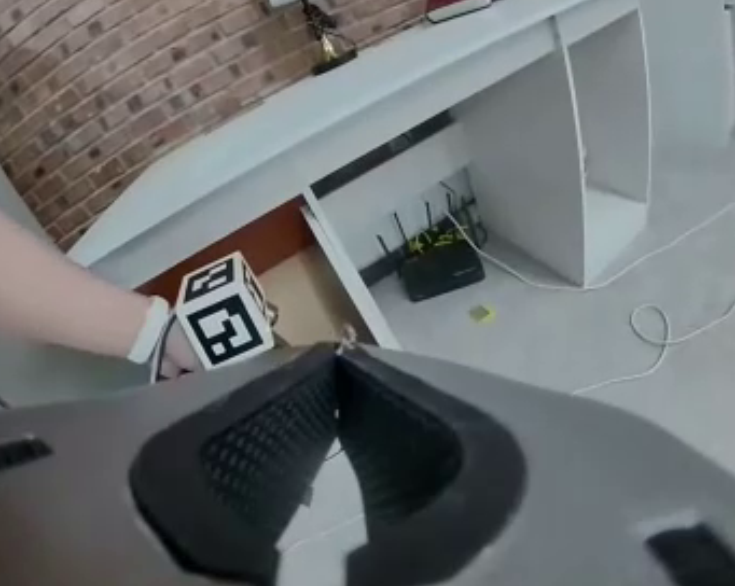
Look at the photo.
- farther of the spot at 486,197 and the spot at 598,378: spot at 486,197
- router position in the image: 440,270
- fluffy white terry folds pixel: Not in the image.
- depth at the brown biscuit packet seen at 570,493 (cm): Not in the image.
